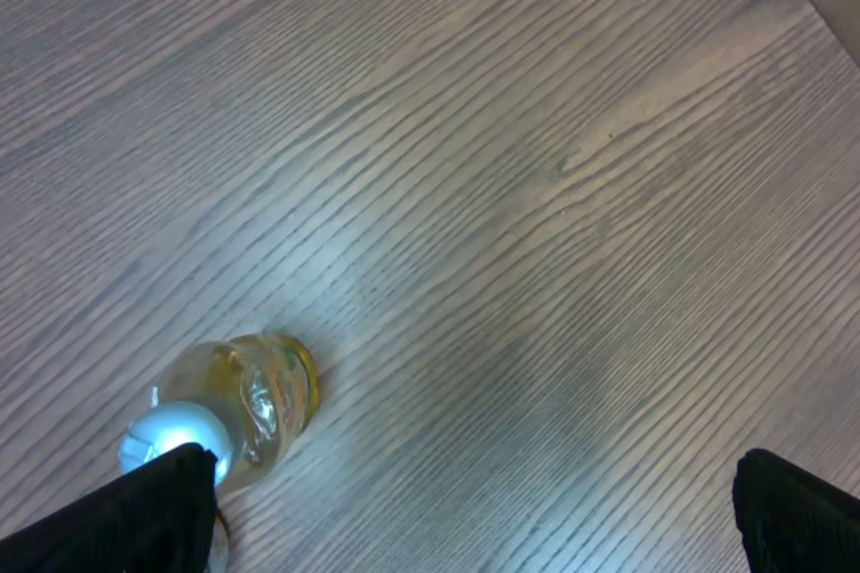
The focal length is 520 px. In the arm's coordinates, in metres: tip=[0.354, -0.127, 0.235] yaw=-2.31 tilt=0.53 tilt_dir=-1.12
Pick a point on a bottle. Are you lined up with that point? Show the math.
Bottle: at (234, 392)
Going straight down, the gripper lands at: (408, 359)
Offset right in the image ≈ -0.075 m
Offset up in the image ≈ -0.002 m
Image right, in the arm's axes = (cos(yaw), sin(yaw)) = (cos(-2.31), sin(-2.31)) = (-0.674, -0.739)
Image up, in the arm's axes = (-sin(yaw), cos(yaw)) = (0.739, -0.674)
Move = offset right * image right + offset up * image up = -0.075 * (-0.674, -0.739) + (-0.002) * (0.739, -0.674) = (0.049, 0.057) m
New position = tip + move = (0.354, -0.127) + (0.049, 0.057) = (0.403, -0.070) m
Length of the move = sqrt(0.049^2 + 0.057^2) = 0.075 m
Lined up (within 0.02 m)? 0.075 >= 0.02, so no
